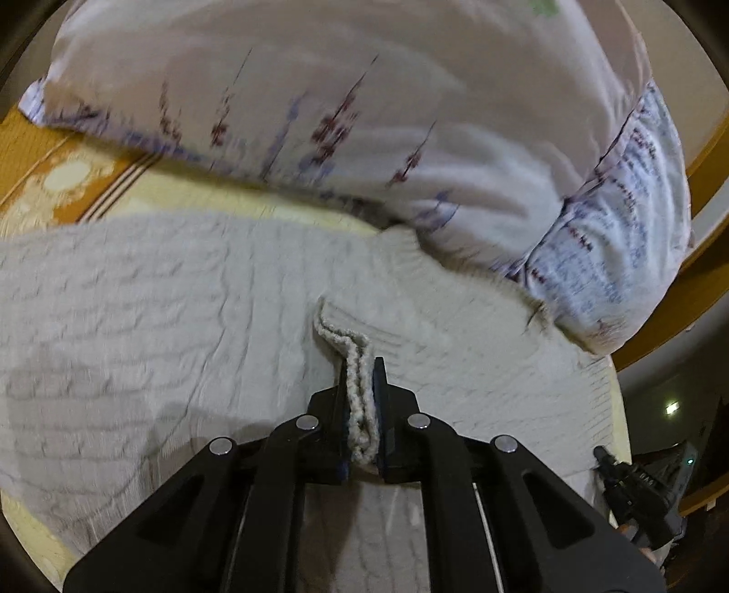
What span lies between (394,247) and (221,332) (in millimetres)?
128

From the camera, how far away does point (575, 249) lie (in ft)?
0.780

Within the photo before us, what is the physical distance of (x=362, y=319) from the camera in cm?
15.3

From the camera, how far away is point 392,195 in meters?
0.185

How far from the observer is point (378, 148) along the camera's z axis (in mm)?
156

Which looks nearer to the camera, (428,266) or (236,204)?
(236,204)

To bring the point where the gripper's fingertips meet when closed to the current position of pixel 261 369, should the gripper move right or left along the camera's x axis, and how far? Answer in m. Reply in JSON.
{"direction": "left", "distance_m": 0.042}

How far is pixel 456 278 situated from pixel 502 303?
0.063m

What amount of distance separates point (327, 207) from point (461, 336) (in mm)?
133

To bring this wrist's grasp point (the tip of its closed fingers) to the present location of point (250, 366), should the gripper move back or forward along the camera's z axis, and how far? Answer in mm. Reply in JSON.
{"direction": "back", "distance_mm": 24}

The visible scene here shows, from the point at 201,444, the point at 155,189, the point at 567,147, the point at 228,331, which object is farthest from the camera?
the point at 567,147

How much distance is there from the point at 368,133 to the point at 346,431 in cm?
15.3

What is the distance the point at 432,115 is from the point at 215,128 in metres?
0.130

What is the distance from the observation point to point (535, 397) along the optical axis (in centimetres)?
20.9

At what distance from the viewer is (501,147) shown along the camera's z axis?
0.161 metres

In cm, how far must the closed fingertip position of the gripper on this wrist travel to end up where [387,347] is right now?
2.7

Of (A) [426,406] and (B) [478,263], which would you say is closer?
(A) [426,406]

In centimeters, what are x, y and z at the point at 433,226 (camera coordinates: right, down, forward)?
(5.2, -5.2, 20.2)

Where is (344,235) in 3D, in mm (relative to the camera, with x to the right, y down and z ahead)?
(-12, -40, 177)

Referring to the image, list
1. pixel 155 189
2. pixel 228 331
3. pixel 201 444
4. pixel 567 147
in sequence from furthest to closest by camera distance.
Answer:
pixel 567 147, pixel 155 189, pixel 228 331, pixel 201 444

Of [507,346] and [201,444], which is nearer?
[201,444]

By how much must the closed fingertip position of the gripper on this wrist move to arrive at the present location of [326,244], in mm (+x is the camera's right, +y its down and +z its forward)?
(-22, -66, 35)

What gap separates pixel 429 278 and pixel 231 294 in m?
0.139

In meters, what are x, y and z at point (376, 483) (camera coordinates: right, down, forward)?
(0.006, 0.084, 0.107)

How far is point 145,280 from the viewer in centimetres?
9.6

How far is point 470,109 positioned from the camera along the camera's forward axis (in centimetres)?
13.7

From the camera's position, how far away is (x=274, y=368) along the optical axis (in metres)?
0.112
